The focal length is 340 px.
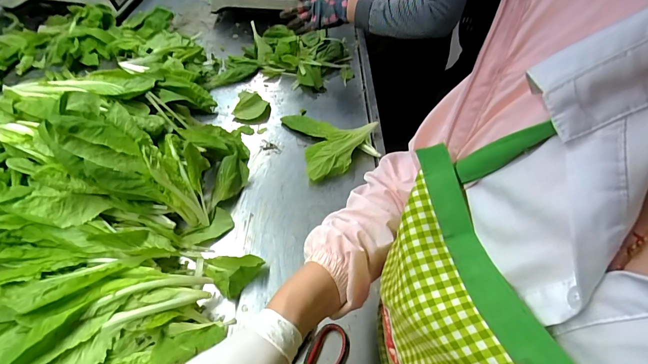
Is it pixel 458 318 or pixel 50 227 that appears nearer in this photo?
pixel 458 318

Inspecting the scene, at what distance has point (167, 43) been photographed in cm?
77.6

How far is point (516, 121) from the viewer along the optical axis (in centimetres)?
23.2

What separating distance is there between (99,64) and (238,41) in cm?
35.4

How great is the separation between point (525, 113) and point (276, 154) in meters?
0.521

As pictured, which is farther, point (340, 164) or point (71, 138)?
point (340, 164)

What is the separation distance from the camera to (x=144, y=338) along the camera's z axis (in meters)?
0.411

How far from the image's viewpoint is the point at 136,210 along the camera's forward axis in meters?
0.516

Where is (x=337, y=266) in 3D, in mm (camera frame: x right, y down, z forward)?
(13, 83, 329)

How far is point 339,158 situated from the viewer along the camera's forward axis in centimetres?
65.8

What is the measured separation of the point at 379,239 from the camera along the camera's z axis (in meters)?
0.353

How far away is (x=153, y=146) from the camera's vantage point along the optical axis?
0.540 m

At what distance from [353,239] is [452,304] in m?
0.134

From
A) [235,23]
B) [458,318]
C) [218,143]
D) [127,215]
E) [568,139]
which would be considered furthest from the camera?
[235,23]

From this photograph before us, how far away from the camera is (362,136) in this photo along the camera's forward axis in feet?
2.274

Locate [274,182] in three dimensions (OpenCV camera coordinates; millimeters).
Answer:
(-95, 0, 647)

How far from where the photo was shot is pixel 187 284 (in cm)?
46.4

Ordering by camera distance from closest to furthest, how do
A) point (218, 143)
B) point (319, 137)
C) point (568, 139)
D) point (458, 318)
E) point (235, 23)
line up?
point (568, 139) → point (458, 318) → point (218, 143) → point (319, 137) → point (235, 23)

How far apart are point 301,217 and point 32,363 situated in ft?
1.259

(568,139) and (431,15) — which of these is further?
(431,15)

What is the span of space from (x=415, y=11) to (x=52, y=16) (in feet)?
3.166

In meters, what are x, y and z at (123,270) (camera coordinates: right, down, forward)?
(-0.256, 0.113, 0.431)

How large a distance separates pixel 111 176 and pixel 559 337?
0.530 metres
